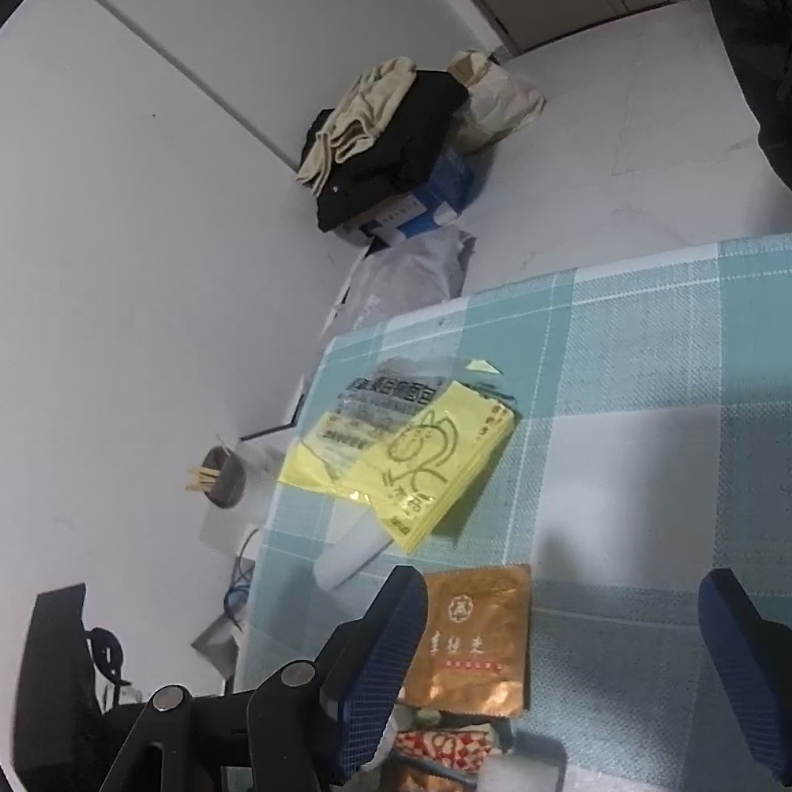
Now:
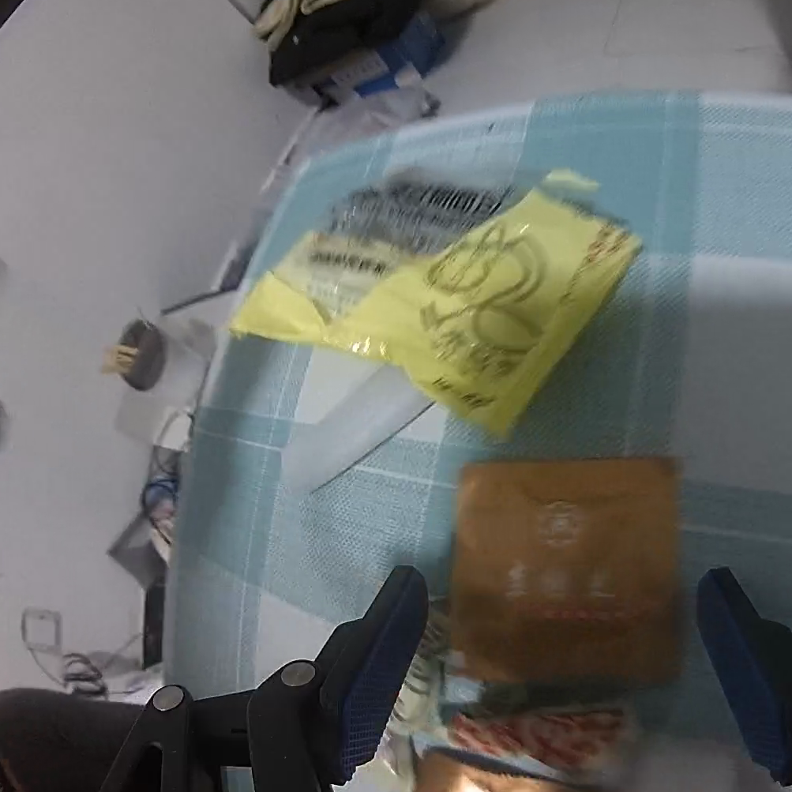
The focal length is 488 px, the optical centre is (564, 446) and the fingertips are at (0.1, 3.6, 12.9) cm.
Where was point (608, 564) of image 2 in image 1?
[485, 634]
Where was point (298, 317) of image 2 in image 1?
[318, 475]
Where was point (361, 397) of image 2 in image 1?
[359, 527]
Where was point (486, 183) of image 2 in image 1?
[429, 375]
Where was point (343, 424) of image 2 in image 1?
[349, 544]
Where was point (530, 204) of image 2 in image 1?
[451, 392]
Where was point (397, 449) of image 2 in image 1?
[382, 561]
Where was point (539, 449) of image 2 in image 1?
[454, 561]
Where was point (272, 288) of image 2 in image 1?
[303, 454]
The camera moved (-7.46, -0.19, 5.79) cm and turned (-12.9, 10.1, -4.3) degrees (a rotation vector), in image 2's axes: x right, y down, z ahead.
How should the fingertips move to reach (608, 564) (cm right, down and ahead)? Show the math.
Match in image 1: (485, 634)
Lens distortion: small
Corrected for the turn = (485, 634) rotated by (12.9, -10.1, 4.3) degrees = (390, 512)
Disparity in x = 390 - 608 = -218 px
Pixels from centre = 390 - 564 = -174 px
Depth = (focal length · move right - pixels from centre · move ahead) / disparity = (488 · (-7.46) - (-174) · 5.79) / (-218) = (-3640.48 - (-1007.46)) / (-218) = -2633.02 / (-218) = 12.1 cm
Right of the camera = (x - centre x) · depth / focal length = (608 - 564) · 12.1 / 488 = 1.1 cm
Down from the camera = (y - centre y) · depth / focal length = (564 - 446) · 12.1 / 488 = 2.9 cm
From the fingertips = (right, down, depth) - fingertips = (1.1, 2.9, 12.1) - (0.1, 3.6, 12.9) = (1.0, -0.7, -0.8) cm
Between the fingers? yes
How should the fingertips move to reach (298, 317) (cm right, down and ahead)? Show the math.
Match in image 1: (318, 475)
Lens distortion: noticeable, but triangulation still works here
Corrected for the turn = (318, 475) rotated by (12.9, -10.1, 4.3) degrees = (195, 336)
Disparity in x = 195 - 298 = -103 px
Pixels from centre = 195 - 564 = -369 px
Depth = (focal length · move right - pixels from centre · move ahead) / disparity = (488 · (-7.46) - (-369) · 5.79) / (-103) = (-3640.48 - (-2136.51)) / (-103) = -1503.97 / (-103) = 14.6 cm
Right of the camera ≈ -9.2 cm
Down from the camera ≈ -4.5 cm
From the fingertips = (right, down, depth) - fingertips = (-9.2, -4.5, 14.6) - (0.1, 3.6, 12.9) = (-9.3, -8.1, 1.7) cm
Between the fingers? no
